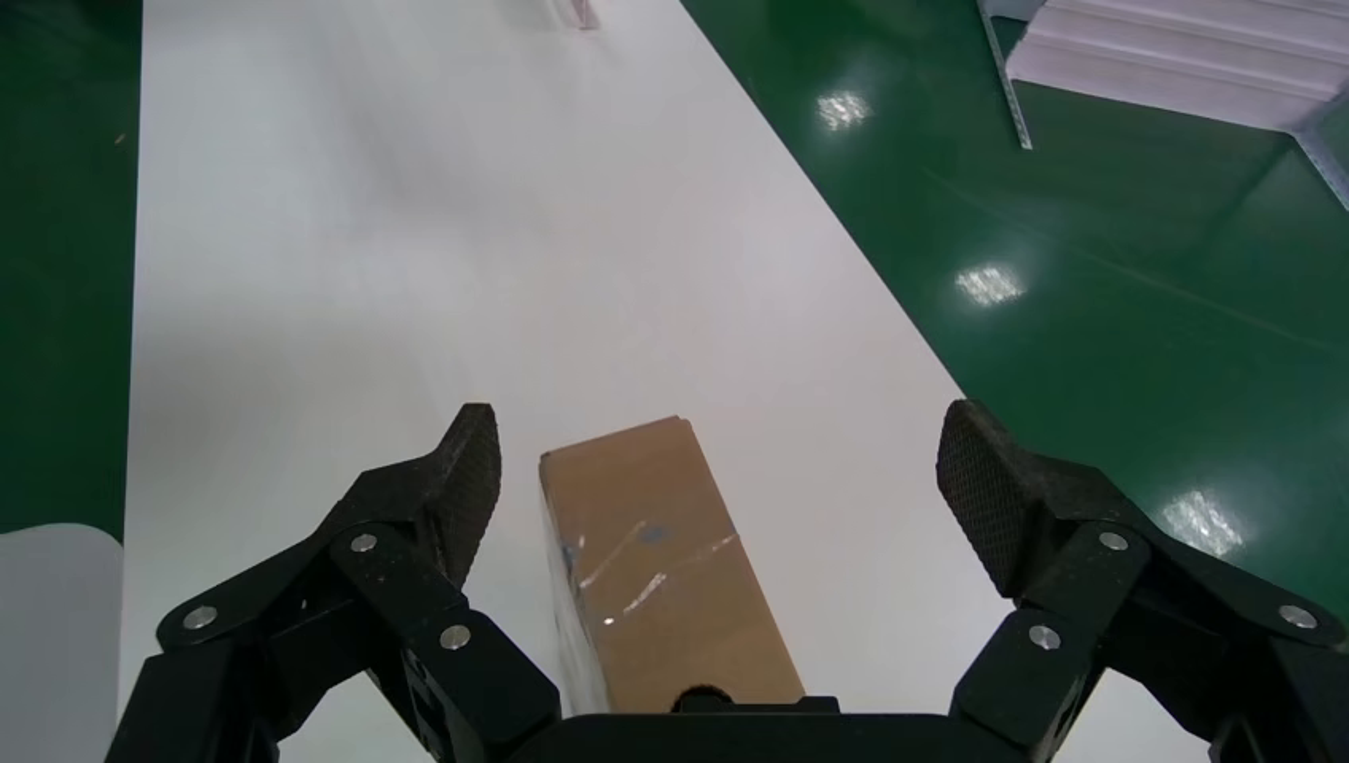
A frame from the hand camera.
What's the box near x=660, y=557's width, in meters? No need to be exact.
0.05m
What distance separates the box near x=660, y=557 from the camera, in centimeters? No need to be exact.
20cm
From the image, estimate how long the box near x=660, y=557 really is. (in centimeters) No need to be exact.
8cm
